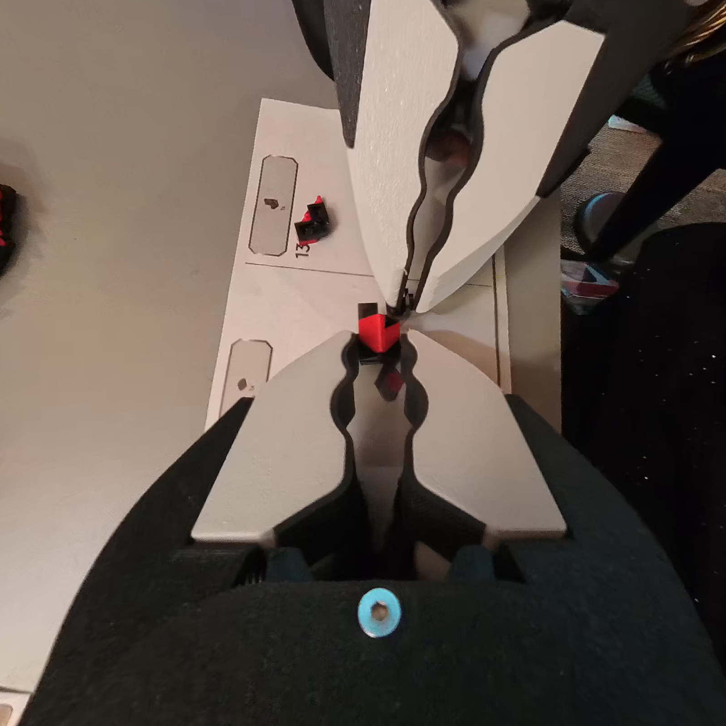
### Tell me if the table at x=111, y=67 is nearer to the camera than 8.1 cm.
No

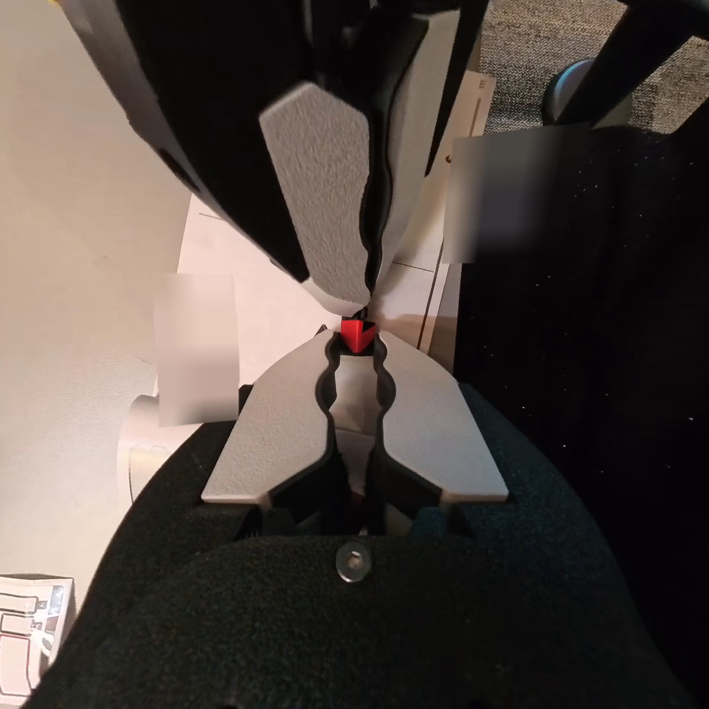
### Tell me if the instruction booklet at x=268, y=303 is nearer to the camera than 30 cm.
Yes

